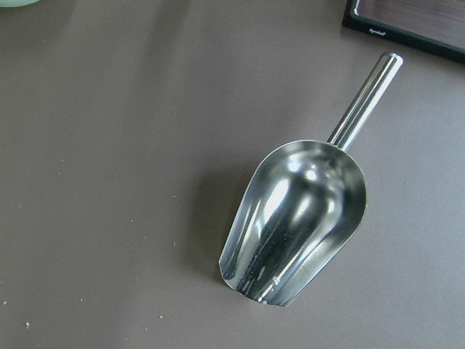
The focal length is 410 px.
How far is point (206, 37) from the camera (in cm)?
39.2
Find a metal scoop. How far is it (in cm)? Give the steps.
Position in the image: (301, 207)
Edge pixels: (273, 151), (365, 197)
Apparent size = √((365 - 273)² + (197 - 151)²) = 103 px
Real size ≈ 8.5 cm
Depth = focal length × real size / apparent size = 410 × 8.5 / 103 = 33.8 cm
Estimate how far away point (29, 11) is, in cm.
38.4
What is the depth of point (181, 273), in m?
0.360
